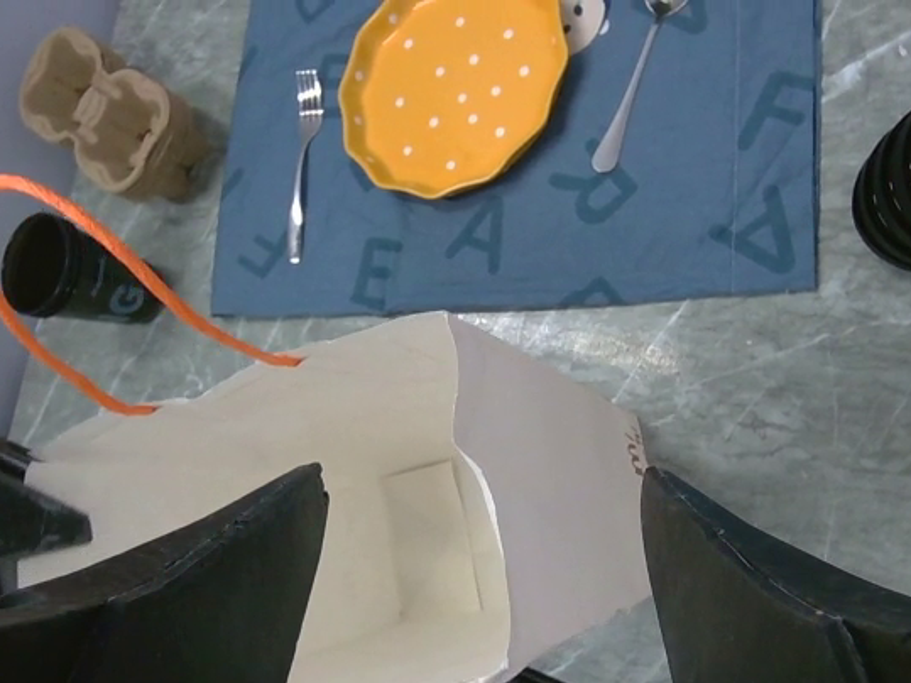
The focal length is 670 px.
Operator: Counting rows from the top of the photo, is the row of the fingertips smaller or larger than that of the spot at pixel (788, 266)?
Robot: Larger
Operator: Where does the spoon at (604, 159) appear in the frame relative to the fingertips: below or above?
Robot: Above
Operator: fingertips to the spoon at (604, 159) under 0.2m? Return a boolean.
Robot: False
